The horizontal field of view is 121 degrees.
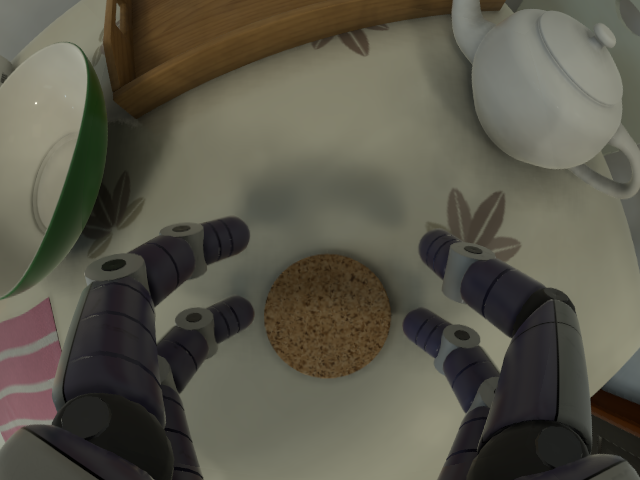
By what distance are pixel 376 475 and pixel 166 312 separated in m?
0.24

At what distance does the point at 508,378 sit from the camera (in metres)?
0.07

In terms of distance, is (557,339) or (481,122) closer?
(557,339)

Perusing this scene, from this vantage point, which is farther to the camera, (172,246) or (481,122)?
(481,122)

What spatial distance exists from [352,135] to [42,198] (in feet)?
1.17

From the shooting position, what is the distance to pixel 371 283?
9.09 inches

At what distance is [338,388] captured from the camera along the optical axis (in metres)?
0.23

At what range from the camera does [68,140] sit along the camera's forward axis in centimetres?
25.5

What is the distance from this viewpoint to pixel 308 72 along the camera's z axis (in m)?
0.26

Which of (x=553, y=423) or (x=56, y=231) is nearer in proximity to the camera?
(x=553, y=423)

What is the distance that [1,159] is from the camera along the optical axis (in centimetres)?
21.2

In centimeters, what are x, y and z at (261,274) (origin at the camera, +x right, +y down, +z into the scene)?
(-4.7, 2.8, 24.0)

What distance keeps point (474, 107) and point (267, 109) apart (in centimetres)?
19.9

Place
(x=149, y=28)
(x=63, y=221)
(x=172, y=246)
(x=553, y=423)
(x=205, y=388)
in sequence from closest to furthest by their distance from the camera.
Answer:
1. (x=553, y=423)
2. (x=172, y=246)
3. (x=63, y=221)
4. (x=205, y=388)
5. (x=149, y=28)

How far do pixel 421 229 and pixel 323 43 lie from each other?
0.21 metres

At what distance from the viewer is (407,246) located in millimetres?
239

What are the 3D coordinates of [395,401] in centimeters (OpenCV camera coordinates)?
(6.3, 13.6, 22.5)

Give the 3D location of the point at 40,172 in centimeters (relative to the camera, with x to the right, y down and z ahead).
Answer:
(-33.9, -8.2, 25.1)

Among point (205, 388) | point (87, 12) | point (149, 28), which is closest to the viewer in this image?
point (205, 388)

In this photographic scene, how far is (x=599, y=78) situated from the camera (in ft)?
0.40

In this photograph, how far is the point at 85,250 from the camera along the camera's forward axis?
248 millimetres

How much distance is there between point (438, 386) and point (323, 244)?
15.7cm

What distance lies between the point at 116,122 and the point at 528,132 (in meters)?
0.39
